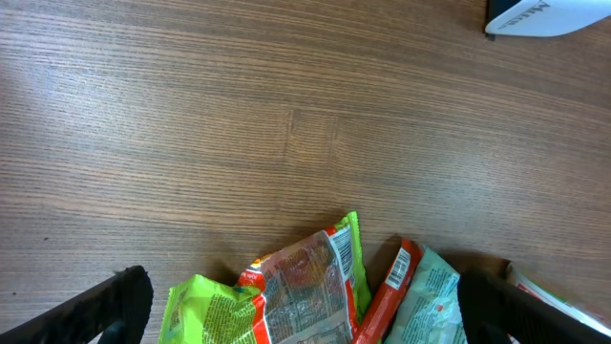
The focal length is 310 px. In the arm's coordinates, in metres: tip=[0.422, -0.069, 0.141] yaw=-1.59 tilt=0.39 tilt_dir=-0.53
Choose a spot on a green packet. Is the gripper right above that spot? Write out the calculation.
Green packet: pixel (298, 300)
Spot straight below the gripper: (267, 192)
Offset right in the picture ≈ 0.019 m
Offset up in the picture ≈ -0.071 m
Picture right, in the arm's axes = (cos(yaw), sin(yaw)) = (cos(-1.59), sin(-1.59)) = (-0.019, -1.000)
Picture up, in the arm's axes = (-sin(yaw), cos(yaw)) = (1.000, -0.019)
Move = offset right × picture right + offset up × picture up = 0.019 × (-0.019, -1.000) + (-0.071) × (1.000, -0.019) = (-0.071, -0.018) m
Target = tip + move = (0.422, -0.069) + (-0.071, -0.018) = (0.351, -0.087) m
Length of the move = √((-0.071)² + (-0.018)²) = 0.073 m
Lined up (within 0.02 m)? 0.073 ≥ 0.02, so no
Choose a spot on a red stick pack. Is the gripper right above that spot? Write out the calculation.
Red stick pack: pixel (393, 288)
Spot straight below the gripper: (267, 192)
Offset right in the picture ≈ 0.103 m
Offset up in the picture ≈ -0.079 m
Picture right, in the arm's axes = (cos(yaw), sin(yaw)) = (cos(-1.59), sin(-1.59)) = (-0.019, -1.000)
Picture up, in the arm's axes = (-sin(yaw), cos(yaw)) = (1.000, -0.019)
Move = offset right × picture right + offset up × picture up = 0.103 × (-0.019, -1.000) + (-0.079) × (1.000, -0.019) = (-0.081, -0.101) m
Target = tip + move = (0.422, -0.069) + (-0.081, -0.101) = (0.341, -0.170) m
Length of the move = √((-0.081)² + (-0.101)²) = 0.129 m
Lined up (within 0.02 m)? 0.129 ≥ 0.02, so no
